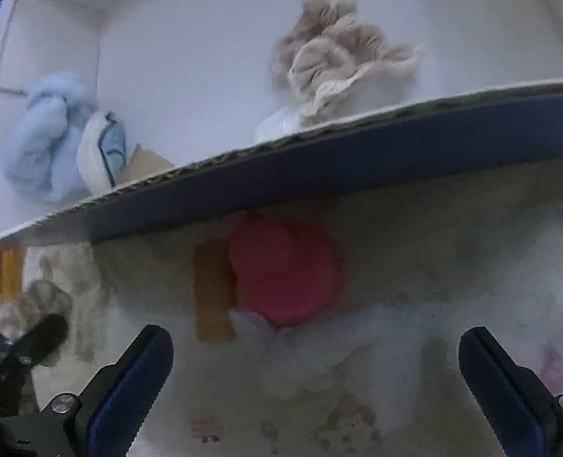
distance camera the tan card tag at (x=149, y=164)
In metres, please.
It's 0.201 m away.
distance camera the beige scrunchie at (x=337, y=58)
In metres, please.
It's 0.127 m away.
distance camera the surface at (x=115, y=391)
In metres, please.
It's 0.077 m away.
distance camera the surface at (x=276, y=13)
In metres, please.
It's 0.172 m away.
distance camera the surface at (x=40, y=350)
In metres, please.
It's 0.158 m away.
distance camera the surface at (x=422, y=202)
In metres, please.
It's 0.138 m away.
